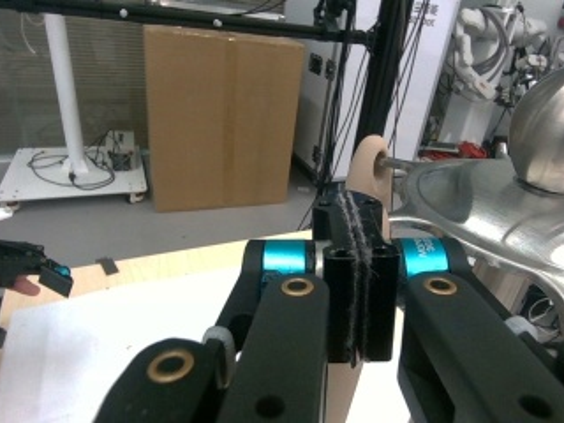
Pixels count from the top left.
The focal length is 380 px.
What distance is the point at (111, 66) from the camera at?
The camera is 2.31 meters from the point at (111, 66).
What distance is the point at (549, 111) from the camera at?
The camera is 0.10 meters from the point at (549, 111).
What distance is the point at (133, 191) from the camera at?
The camera is 2.06 meters from the point at (133, 191).
What distance is the point at (259, 89) from the camera at?
The camera is 1.90 meters from the point at (259, 89).
What distance is the point at (441, 87) from the camera at?
The camera is 2.72 meters from the point at (441, 87).
